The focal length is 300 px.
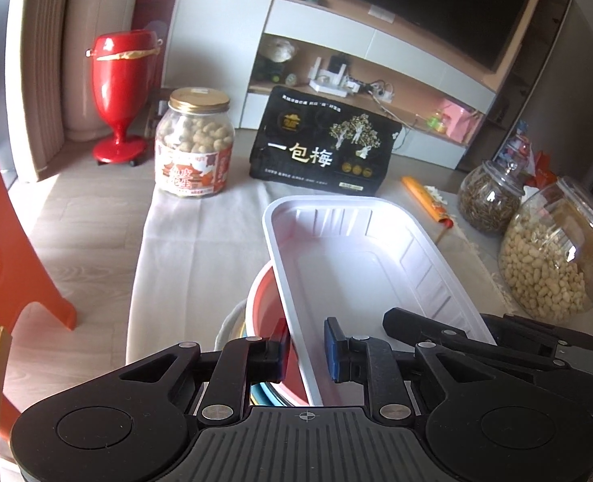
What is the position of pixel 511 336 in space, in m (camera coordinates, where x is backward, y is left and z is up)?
(-0.151, -0.138, -0.061)

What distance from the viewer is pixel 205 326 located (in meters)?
0.29

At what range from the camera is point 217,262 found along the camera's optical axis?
360 mm

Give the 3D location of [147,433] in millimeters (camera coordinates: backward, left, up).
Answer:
(-48, 32, -40)

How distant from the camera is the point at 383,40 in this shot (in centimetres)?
137.4

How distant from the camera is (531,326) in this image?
15.1 cm

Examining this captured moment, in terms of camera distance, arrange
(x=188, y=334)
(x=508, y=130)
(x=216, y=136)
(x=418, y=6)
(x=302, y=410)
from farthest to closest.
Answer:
(x=508, y=130)
(x=418, y=6)
(x=216, y=136)
(x=188, y=334)
(x=302, y=410)

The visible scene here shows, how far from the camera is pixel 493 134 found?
2105 millimetres

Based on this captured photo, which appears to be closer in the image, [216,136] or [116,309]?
[216,136]

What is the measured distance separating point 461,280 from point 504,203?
0.26 meters

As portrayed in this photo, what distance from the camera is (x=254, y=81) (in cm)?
148.9

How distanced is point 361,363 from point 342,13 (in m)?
1.84

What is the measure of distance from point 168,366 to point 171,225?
0.33 meters

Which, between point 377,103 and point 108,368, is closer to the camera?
point 108,368

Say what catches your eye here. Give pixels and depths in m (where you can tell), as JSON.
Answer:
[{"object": "white tray", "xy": [362, 264], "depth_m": 0.218}, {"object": "pink bowl", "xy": [264, 303]}, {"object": "peanut jar", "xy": [193, 142], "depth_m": 0.381}]

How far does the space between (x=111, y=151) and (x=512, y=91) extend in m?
2.81

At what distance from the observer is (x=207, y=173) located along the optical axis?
41.2 cm

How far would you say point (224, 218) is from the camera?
0.42 metres
